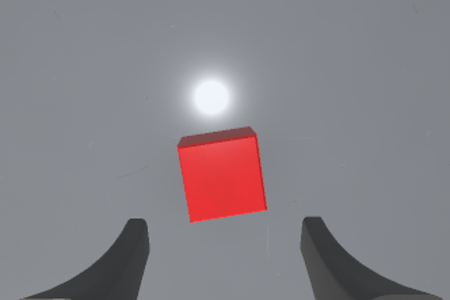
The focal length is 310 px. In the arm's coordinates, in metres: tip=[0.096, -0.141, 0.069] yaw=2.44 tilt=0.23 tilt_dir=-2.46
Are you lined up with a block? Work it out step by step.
Block: at (221, 174)
Going straight down, the gripper lands at: (219, 182)
Offset right in the picture ≈ 0.001 m
Offset up in the picture ≈ 0.003 m
Picture right, in the arm's axes = (cos(yaw), sin(yaw)) = (cos(2.44), sin(2.44)) = (-0.764, 0.645)
Picture up, in the arm's axes = (-sin(yaw), cos(yaw)) = (-0.645, -0.764)
Move = offset right × picture right + offset up × picture up = 0.001 × (-0.764, 0.645) + 0.003 × (-0.645, -0.764) = (-0.003, -0.002) m
Goal = tip + move = (0.096, -0.141) + (-0.003, -0.002) = (0.093, -0.143) m
Distance to move = √((-0.003)² + (-0.002)²) = 0.004 m
Lined up (within 0.02 m)? 0.004 < 0.02, so yes
